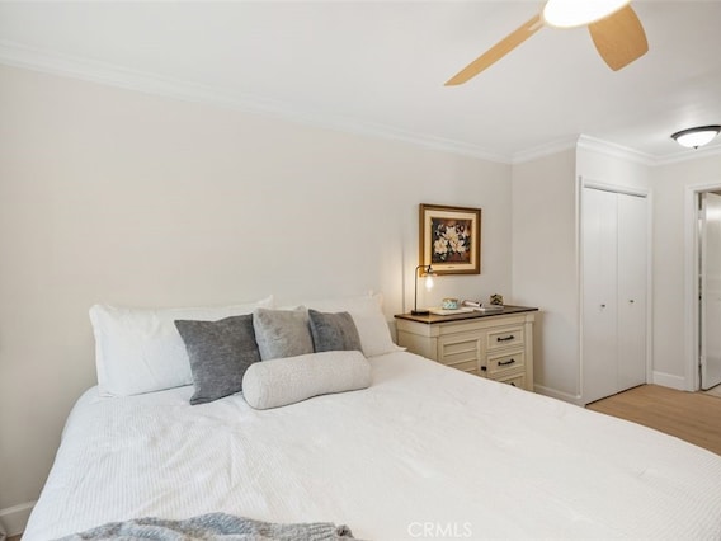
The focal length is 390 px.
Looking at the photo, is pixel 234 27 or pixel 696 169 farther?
pixel 696 169

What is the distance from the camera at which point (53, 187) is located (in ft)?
6.65

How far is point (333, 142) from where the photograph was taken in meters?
2.88

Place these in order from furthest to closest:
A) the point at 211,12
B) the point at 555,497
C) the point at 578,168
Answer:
1. the point at 578,168
2. the point at 211,12
3. the point at 555,497

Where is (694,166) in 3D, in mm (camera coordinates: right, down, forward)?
(3244, -1004, 3771)

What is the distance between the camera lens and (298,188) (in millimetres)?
2745

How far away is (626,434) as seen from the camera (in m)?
1.37

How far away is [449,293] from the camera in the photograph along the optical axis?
11.7 feet

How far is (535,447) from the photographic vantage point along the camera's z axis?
1291 millimetres

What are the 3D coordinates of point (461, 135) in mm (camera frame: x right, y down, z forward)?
(854, -1143, 3301)

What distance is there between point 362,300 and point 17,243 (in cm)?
191

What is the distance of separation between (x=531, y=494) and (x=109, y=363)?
1843mm

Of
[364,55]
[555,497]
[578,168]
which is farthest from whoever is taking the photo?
[578,168]

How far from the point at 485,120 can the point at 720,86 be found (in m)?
1.39

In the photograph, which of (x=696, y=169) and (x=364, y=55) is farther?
(x=696, y=169)

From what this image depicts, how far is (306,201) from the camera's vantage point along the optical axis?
2.78 meters

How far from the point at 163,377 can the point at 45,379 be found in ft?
2.23

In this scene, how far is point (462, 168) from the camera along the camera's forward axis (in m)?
3.61

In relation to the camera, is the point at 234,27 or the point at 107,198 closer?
the point at 234,27

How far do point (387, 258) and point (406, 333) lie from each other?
616 mm

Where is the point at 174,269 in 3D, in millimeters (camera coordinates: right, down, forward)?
(-1099, -4, 2322)

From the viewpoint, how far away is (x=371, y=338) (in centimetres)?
249

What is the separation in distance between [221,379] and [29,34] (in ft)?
6.01
